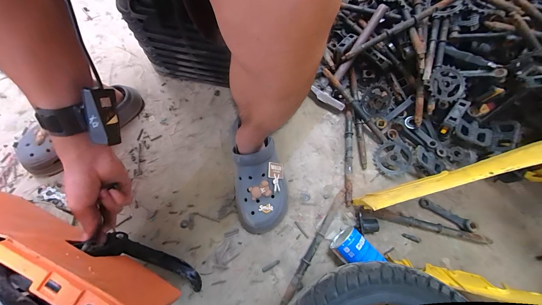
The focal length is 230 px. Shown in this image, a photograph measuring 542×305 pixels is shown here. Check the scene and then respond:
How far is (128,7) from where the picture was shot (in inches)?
16.59

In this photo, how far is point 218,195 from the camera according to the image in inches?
20.83

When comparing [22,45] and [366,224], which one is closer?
[22,45]

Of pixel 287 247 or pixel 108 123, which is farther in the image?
pixel 287 247

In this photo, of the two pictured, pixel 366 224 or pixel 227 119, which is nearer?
pixel 366 224

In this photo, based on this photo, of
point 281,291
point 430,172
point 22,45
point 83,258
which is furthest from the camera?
point 430,172

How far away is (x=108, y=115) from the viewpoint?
0.934 ft

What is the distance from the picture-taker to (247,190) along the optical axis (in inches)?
18.76

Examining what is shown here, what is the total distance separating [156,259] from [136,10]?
0.46m

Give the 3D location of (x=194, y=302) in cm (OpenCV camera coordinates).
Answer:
(-15.0, 29.4, 45.4)

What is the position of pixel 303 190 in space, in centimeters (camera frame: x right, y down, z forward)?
(7.5, 9.0, 54.3)

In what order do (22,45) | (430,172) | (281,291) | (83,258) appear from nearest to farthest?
(22,45) → (83,258) → (281,291) → (430,172)

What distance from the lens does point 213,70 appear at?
536mm

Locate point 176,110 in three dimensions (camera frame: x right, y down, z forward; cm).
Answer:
(-24.0, -10.7, 58.8)

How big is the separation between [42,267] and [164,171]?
0.30 metres

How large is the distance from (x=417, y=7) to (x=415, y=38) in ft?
0.28

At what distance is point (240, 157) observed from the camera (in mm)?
461

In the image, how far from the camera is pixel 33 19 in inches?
9.25

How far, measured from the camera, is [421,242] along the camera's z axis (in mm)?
513

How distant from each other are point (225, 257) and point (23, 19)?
1.510 ft

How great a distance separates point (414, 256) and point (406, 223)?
0.227 feet

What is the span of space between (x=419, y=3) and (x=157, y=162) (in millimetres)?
725

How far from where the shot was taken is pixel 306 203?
53.3 cm
